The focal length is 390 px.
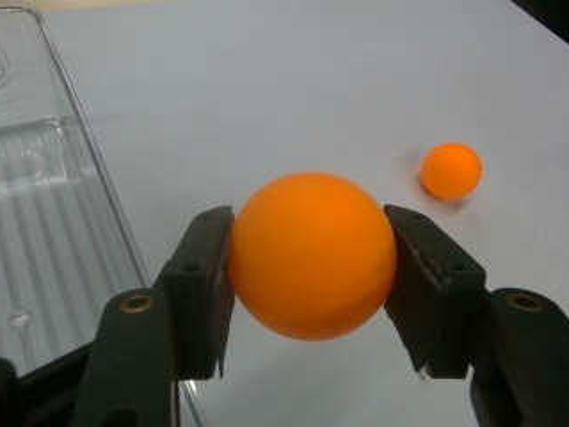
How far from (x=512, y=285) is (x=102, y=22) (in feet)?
1.169

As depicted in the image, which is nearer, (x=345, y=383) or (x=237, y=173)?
(x=345, y=383)

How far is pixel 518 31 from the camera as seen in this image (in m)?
0.487

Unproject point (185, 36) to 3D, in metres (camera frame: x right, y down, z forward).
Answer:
(-0.081, -0.146, 0.314)

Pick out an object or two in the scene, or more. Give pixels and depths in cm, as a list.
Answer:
- orange ball [310, 255]: 7.7 cm

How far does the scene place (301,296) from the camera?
78 millimetres

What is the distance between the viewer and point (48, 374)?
0.060 metres

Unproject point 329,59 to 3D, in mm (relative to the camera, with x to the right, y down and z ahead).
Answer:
(41, -139, 350)

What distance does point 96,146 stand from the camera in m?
0.233

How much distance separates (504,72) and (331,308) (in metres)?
0.443

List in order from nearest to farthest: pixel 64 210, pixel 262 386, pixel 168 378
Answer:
1. pixel 168 378
2. pixel 262 386
3. pixel 64 210

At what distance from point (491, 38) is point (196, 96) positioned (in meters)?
0.372

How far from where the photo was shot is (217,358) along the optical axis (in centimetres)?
7.6

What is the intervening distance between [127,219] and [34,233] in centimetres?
4.6

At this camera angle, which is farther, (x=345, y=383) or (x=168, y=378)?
(x=345, y=383)

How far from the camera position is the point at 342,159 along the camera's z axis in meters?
0.284

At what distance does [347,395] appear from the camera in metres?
0.192

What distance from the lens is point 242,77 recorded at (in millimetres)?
305
